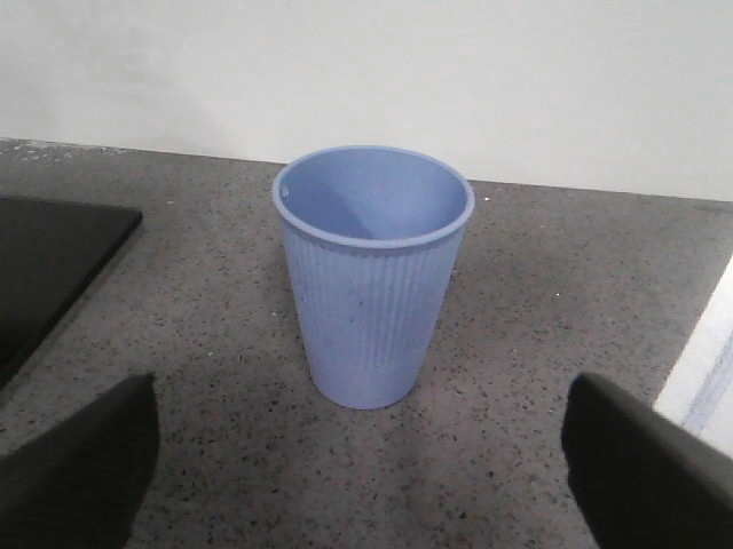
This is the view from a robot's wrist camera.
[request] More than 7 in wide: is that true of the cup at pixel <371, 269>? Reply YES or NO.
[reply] NO
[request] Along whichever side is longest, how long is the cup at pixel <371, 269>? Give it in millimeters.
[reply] Roughly 117 mm.
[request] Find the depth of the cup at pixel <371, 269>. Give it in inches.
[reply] I'd say 8.1 in.
